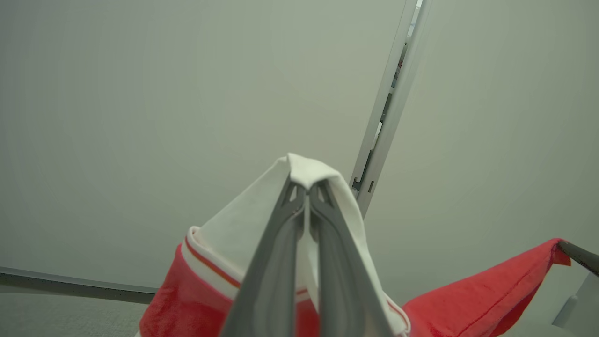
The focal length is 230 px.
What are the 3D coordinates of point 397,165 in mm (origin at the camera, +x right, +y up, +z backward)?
(284, -13, -650)

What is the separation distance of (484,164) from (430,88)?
307 millimetres

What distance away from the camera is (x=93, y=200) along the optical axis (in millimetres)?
551

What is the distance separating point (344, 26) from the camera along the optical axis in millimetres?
539

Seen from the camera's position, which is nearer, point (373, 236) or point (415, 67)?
point (415, 67)

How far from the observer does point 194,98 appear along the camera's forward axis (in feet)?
1.733

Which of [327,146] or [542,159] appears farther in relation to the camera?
[542,159]

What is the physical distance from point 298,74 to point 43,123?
1.961 ft

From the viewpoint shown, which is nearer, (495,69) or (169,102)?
(169,102)

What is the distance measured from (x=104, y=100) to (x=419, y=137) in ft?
2.598

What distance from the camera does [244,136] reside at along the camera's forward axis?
22.37 inches

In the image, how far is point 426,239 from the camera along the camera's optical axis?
720 mm

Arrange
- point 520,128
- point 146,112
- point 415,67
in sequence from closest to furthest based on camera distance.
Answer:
point 146,112 < point 415,67 < point 520,128

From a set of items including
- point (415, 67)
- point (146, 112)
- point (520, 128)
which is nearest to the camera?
point (146, 112)

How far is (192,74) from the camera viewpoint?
0.514 metres

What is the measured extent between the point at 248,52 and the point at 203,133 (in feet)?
0.717

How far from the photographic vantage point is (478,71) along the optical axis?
610 millimetres

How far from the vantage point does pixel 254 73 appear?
0.535 metres

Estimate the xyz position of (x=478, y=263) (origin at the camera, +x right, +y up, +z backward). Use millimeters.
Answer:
(630, -357, -766)

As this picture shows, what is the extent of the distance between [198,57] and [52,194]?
0.495 metres

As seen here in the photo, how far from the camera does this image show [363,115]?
0.601 meters

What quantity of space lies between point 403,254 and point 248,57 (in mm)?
732

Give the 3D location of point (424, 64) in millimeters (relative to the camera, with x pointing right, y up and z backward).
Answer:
(331, 255, -590)
